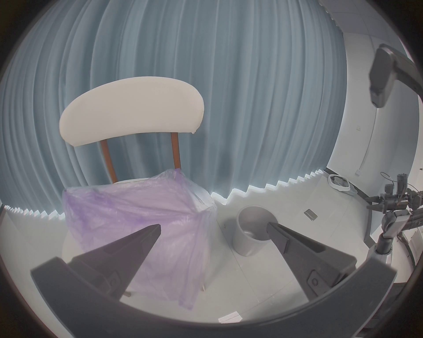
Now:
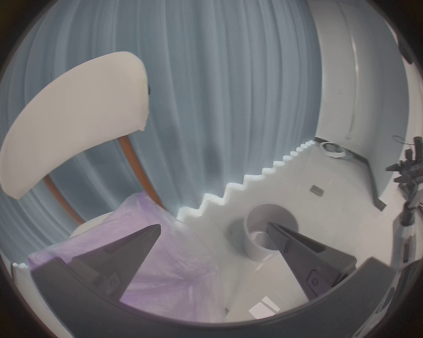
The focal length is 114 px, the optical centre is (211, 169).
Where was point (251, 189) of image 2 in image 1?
[252, 198]
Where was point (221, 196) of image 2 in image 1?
[225, 197]
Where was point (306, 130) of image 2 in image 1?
[317, 159]
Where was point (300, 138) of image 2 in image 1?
[310, 166]
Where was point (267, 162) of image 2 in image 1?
[271, 179]
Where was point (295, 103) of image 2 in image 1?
[309, 133]
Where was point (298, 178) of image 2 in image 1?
[296, 200]
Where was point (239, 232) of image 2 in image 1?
[232, 228]
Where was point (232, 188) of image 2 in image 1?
[235, 193]
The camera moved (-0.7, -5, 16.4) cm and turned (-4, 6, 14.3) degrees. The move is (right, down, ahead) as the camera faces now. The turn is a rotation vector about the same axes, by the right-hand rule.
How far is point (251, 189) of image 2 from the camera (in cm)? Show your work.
Match in image 1: (252, 198)
Lens distortion: small
Without the rotation = (252, 198) rotated by (4, -6, -14.3) degrees = (243, 180)
Disparity in y = 180 - 189 = -9 px, too small to triangulate
Depth ≈ 88.3 cm
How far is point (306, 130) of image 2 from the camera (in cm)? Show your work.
Match in image 1: (317, 159)
Lens distortion: too large to triangulate
Depth ≈ 120.3 cm
